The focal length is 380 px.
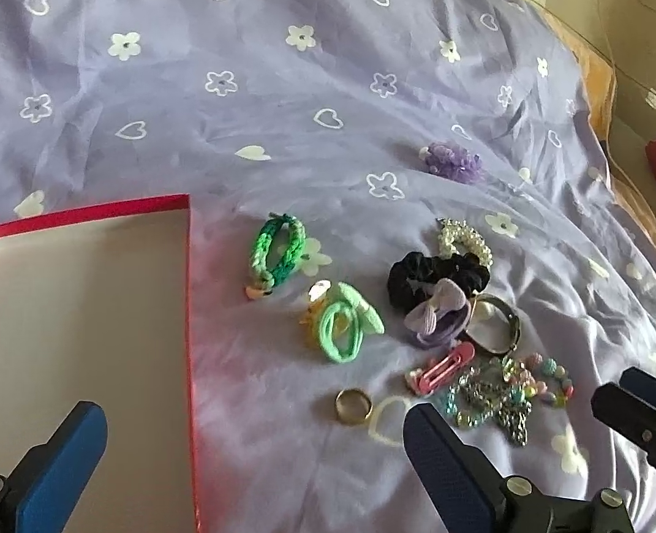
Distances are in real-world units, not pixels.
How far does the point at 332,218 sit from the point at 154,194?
0.166 meters

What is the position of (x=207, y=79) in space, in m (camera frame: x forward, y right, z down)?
(0.437, -0.145, -0.249)

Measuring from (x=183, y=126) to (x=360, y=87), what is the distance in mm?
274

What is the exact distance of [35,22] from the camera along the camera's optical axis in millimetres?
284

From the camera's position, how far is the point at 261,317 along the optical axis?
252 millimetres

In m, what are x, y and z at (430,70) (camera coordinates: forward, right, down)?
(0.527, 0.174, -0.307)

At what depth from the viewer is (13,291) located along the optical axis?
8.86 inches

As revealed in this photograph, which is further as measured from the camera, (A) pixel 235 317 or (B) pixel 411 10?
(B) pixel 411 10

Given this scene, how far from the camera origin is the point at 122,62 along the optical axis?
0.379 m

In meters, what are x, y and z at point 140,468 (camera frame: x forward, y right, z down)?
(0.158, -0.094, 0.105)

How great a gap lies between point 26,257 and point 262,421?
24.9 cm

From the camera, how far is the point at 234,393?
8.12 inches

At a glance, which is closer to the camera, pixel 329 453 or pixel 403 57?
pixel 329 453

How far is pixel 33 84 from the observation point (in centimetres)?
32.5

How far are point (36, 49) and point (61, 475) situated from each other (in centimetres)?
49.4

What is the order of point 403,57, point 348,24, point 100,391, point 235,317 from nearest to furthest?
point 100,391 < point 235,317 < point 348,24 < point 403,57

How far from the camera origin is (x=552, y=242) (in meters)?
0.396

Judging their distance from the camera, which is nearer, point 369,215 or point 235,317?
point 235,317

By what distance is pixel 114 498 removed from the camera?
0.465 feet

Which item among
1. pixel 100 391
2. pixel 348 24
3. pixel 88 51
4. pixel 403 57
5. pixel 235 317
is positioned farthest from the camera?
pixel 403 57

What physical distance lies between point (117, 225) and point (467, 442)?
31.2 cm

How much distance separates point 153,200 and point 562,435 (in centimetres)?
36.2

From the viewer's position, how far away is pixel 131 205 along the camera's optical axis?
0.923ft
